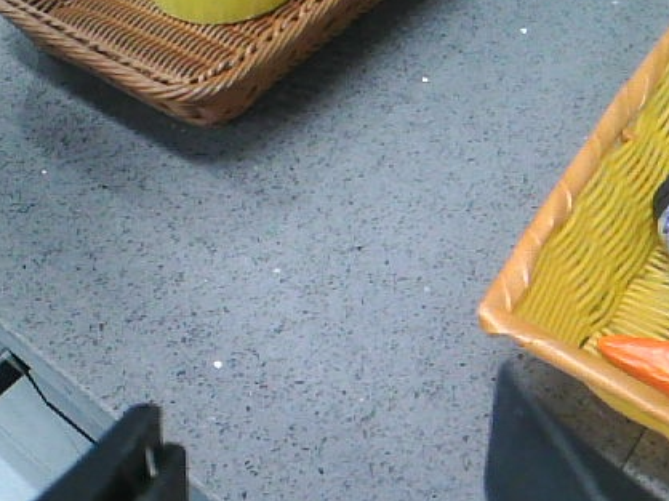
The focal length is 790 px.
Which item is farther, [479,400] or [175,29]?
[175,29]

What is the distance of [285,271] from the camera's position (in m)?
0.422

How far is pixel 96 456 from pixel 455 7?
0.525m

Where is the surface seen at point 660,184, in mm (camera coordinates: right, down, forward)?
(167, -34, 412)

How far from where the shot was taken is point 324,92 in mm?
513

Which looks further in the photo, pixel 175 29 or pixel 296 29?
pixel 175 29

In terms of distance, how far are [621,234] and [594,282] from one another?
33mm

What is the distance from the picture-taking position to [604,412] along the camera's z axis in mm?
361

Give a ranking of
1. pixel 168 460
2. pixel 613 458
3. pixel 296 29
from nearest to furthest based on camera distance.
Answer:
pixel 168 460
pixel 613 458
pixel 296 29

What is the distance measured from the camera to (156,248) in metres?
0.436

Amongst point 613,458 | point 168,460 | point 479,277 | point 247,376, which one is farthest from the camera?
point 479,277

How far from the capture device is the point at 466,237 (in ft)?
1.412

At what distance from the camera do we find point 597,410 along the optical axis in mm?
362

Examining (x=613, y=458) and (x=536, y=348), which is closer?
(x=536, y=348)

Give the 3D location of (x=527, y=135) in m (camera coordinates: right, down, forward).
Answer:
(0.116, -0.070, 0.479)

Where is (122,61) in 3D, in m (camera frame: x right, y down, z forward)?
(-0.119, -0.106, 0.437)

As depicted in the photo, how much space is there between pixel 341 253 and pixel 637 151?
159 millimetres

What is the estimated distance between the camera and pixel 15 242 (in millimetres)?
444

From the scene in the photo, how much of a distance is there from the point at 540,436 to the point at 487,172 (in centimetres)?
37.7

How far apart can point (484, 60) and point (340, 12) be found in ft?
0.341

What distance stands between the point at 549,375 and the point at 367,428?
90 mm

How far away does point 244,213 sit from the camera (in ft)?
1.474

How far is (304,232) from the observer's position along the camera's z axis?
438 mm
